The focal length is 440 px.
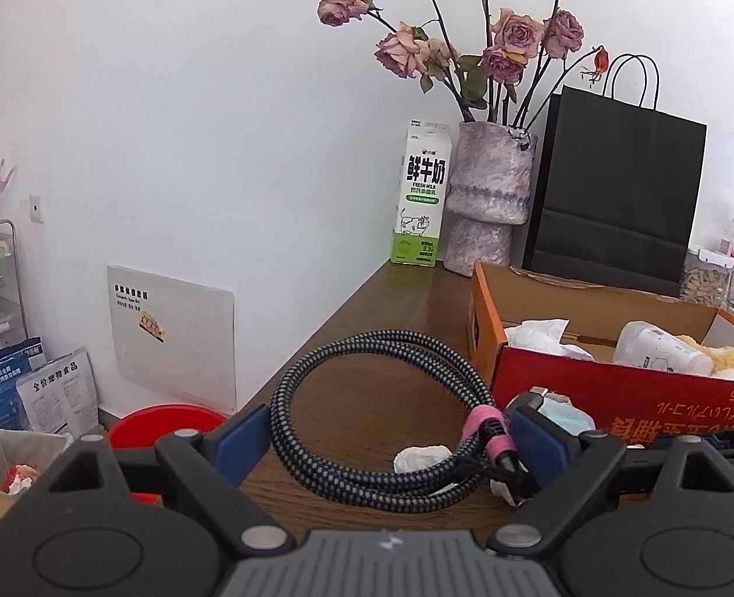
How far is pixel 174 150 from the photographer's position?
877 mm

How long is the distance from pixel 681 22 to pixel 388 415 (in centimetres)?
84.8

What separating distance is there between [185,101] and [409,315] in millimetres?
733

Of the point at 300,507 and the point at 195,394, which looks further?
the point at 195,394

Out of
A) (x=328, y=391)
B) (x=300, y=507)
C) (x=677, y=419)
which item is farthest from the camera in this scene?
(x=328, y=391)

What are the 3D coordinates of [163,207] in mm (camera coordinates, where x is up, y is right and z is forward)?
(213, -480, 927)

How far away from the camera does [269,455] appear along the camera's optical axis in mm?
240

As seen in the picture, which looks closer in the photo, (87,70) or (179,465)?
(179,465)

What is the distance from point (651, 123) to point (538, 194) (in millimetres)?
225

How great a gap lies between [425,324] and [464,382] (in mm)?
305

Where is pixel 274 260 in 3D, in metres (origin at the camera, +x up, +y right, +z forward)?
(0.079, -0.192, 0.884)

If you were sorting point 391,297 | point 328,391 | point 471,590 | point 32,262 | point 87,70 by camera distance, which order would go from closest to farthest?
point 471,590 < point 328,391 < point 391,297 < point 87,70 < point 32,262

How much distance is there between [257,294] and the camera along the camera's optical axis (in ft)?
3.015

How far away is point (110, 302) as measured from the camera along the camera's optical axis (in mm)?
1057

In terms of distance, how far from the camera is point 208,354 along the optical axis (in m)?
1.001

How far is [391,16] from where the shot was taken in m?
0.679

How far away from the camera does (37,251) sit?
111.8 centimetres

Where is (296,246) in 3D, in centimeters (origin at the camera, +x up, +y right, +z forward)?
(10.3, -14.1, 86.0)

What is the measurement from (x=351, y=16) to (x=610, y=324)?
0.540 meters

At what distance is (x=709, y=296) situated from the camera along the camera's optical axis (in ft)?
1.836

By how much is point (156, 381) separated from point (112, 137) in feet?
2.163

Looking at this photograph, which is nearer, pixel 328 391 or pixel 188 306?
pixel 328 391

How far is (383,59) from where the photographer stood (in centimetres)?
51.1
